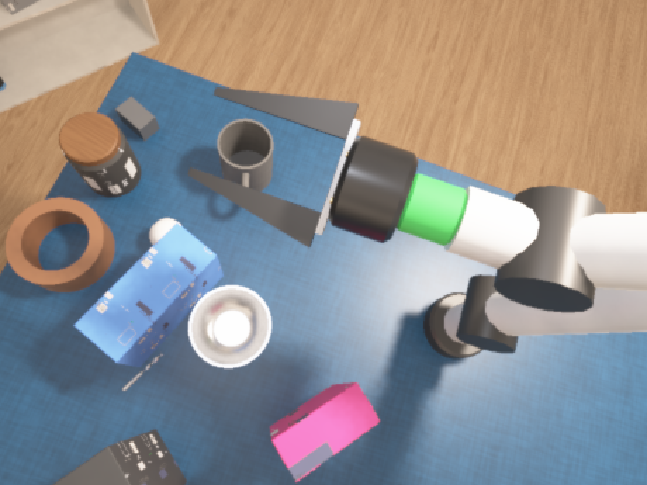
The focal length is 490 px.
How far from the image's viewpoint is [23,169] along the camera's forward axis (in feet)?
5.304

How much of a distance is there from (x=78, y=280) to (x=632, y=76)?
227.2 centimetres

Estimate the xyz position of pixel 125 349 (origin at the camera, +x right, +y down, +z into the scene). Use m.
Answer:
(-0.205, 0.111, 0.519)

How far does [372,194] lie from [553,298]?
0.146m

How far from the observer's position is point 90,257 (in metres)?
0.596

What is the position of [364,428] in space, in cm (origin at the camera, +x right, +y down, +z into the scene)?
(3.9, 17.1, 45.5)

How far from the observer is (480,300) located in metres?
0.537

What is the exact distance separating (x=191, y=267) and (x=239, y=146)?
0.713ft

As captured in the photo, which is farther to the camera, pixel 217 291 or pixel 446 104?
pixel 446 104

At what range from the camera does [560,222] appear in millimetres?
325

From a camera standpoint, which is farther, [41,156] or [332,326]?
[41,156]

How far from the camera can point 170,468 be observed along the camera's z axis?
0.549 meters

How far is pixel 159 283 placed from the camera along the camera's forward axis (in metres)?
0.542

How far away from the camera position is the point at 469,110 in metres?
1.883

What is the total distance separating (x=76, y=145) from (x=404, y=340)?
0.470 m

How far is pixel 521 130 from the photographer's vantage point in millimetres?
1885

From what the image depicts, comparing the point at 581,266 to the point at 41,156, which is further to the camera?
the point at 41,156
